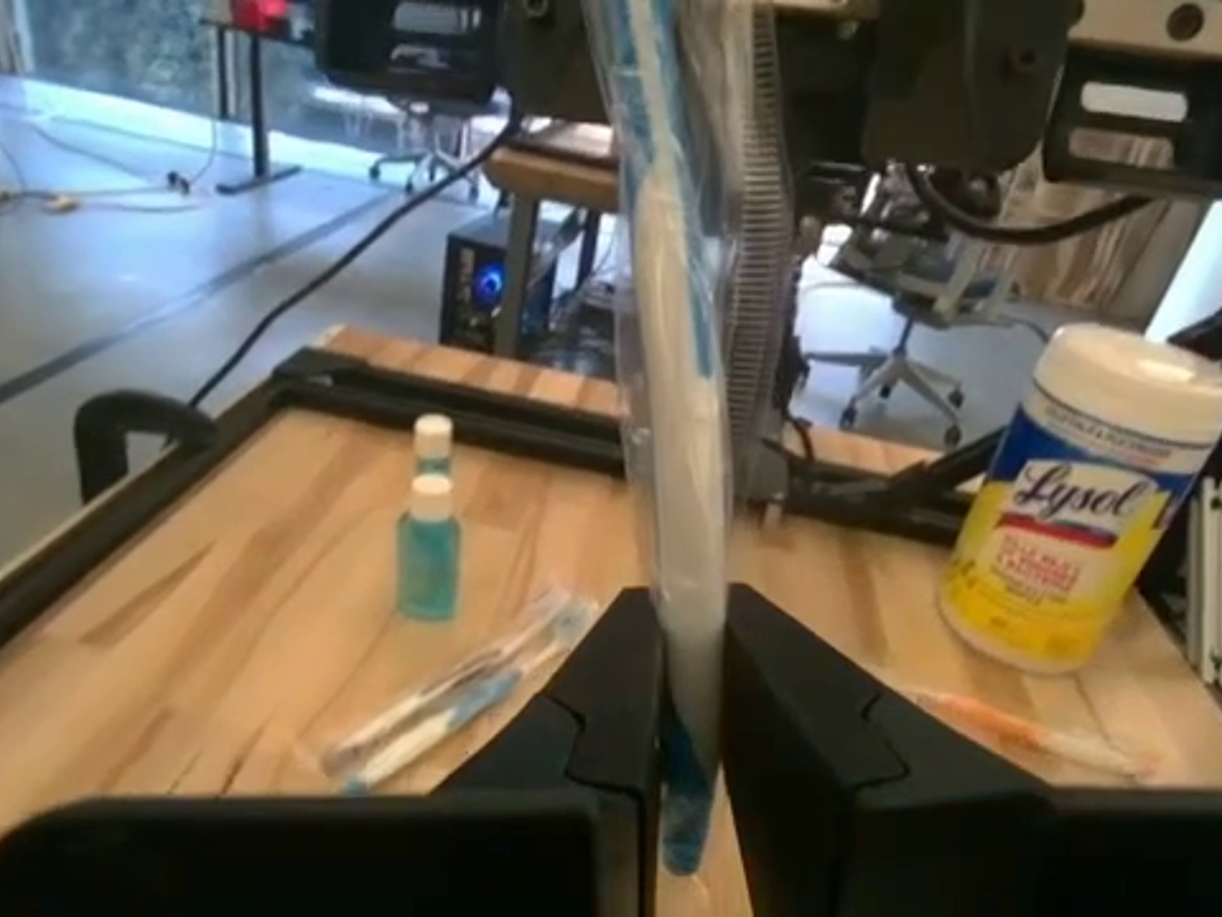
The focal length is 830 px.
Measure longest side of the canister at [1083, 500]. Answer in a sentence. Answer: Measured along its longest side, the canister at [1083, 500] is about 22.1cm.
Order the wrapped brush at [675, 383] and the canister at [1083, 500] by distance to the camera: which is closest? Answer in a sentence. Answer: Of the wrapped brush at [675, 383] and the canister at [1083, 500], the camera is closer to the wrapped brush.
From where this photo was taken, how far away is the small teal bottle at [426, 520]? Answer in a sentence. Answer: The camera sees the small teal bottle at [426, 520] at a depth of 46.2cm.
